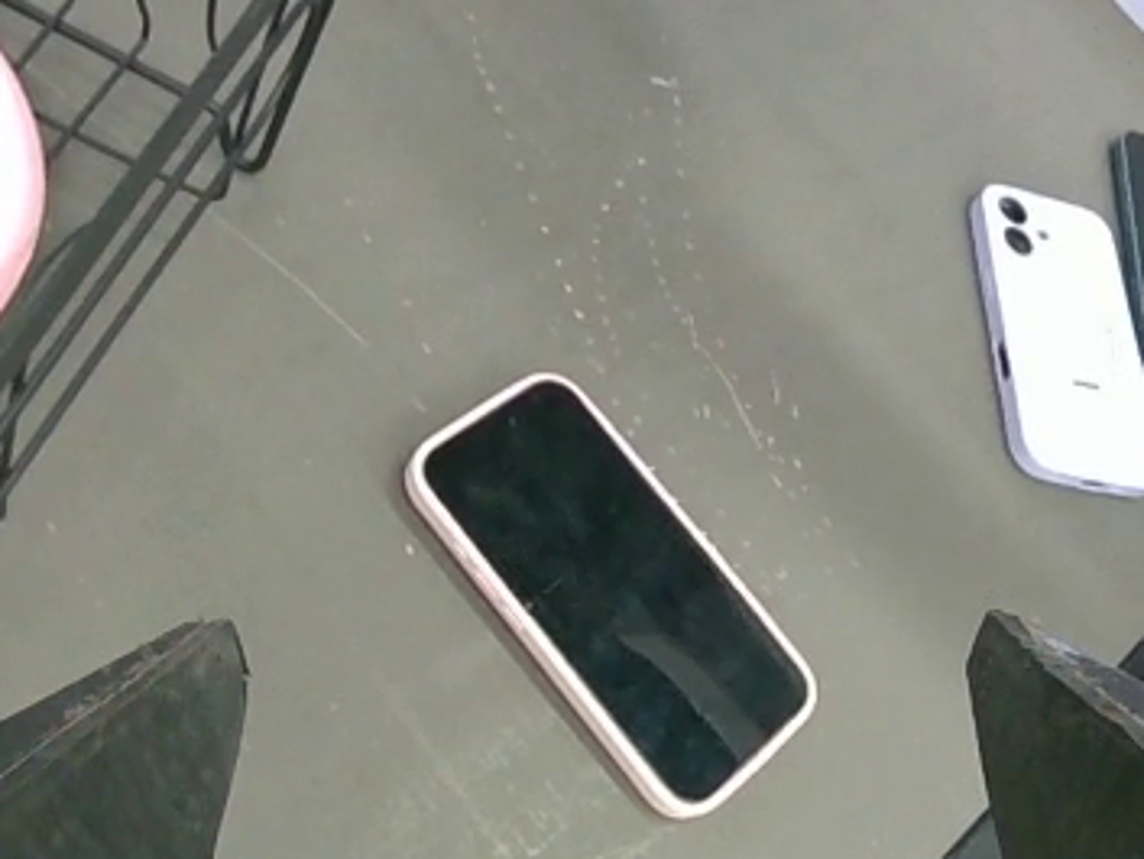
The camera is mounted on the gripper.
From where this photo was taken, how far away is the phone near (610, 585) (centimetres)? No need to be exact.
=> 42 cm
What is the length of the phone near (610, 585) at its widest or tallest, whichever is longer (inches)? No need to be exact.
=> 6 in
